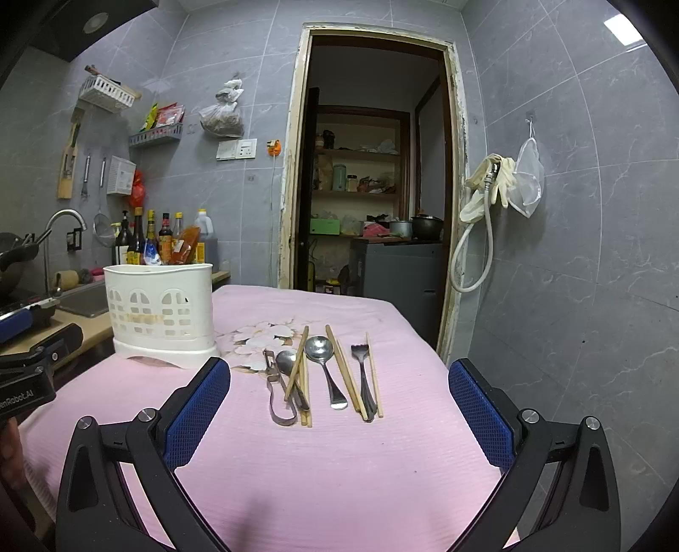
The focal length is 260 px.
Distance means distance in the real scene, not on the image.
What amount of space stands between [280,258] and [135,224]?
614 millimetres

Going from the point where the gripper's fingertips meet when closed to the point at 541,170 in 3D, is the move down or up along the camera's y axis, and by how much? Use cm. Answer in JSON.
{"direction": "up", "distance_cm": 38.3}

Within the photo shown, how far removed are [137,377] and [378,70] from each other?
2.330 meters

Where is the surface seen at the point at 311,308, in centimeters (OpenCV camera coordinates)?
(-5.5, 5.4, 57.2)

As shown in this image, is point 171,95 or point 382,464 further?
point 171,95

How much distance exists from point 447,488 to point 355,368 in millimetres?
206

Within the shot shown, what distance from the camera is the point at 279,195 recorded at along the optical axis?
3.145 feet

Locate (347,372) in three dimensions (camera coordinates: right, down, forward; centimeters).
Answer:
(1.3, 11.2, 31.8)

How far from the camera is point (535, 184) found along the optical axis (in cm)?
57.0

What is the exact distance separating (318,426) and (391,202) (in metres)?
2.263

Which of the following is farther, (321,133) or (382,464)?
(321,133)

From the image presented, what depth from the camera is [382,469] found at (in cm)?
16.3

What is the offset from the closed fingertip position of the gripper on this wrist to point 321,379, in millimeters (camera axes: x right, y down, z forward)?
(-20, 80, 173)

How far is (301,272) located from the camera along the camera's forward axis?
5.784 feet

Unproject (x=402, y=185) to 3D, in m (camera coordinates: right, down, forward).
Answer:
(0.575, -0.855, 2.112)

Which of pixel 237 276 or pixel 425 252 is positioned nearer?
pixel 237 276

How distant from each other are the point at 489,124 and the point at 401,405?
118.0 cm

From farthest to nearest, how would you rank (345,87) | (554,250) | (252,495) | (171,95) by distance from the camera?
(345,87) → (171,95) → (554,250) → (252,495)

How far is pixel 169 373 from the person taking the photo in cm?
26.6

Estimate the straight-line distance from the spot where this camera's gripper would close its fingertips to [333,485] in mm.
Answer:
110

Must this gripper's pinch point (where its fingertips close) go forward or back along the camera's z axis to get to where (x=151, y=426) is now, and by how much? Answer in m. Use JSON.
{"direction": "back", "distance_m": 0.075}

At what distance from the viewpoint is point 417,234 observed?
4.844ft

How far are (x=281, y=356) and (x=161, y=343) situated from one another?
0.165 m

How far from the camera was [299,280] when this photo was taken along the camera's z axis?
1.743 metres

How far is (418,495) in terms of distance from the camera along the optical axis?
0.439ft

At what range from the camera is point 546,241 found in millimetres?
593

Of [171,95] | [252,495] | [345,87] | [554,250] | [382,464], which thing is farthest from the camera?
[345,87]
